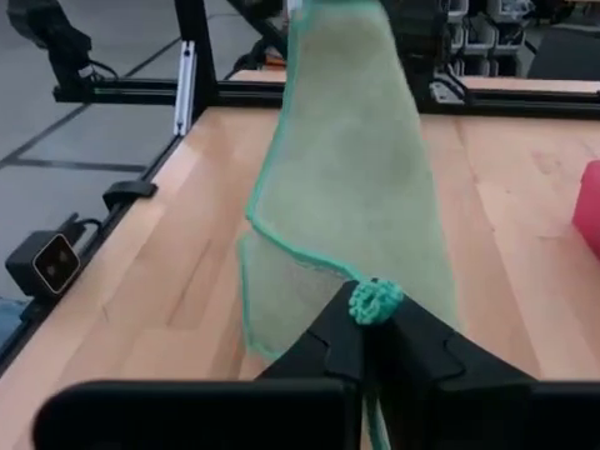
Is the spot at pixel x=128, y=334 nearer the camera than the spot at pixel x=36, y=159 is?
yes

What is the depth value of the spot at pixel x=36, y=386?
Depth: 31.7 centimeters.

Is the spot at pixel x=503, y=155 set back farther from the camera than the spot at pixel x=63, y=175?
no

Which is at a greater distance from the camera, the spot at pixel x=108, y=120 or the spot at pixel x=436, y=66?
The spot at pixel x=108, y=120 lies farther out.

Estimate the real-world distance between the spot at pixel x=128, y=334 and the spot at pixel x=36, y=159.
Approximately 222.0 centimeters.

